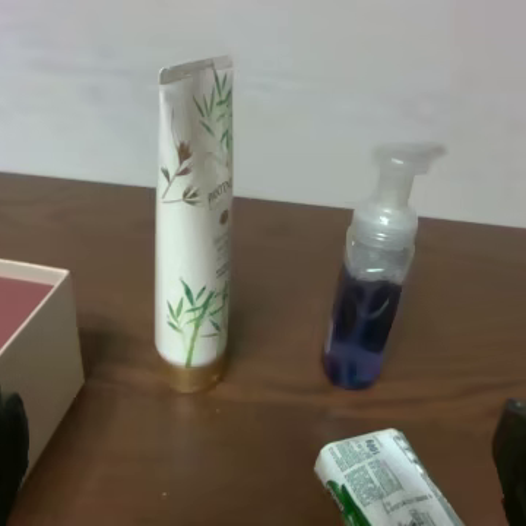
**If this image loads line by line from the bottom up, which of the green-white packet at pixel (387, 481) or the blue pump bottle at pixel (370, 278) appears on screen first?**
the green-white packet

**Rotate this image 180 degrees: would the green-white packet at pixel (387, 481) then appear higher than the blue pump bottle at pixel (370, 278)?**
yes

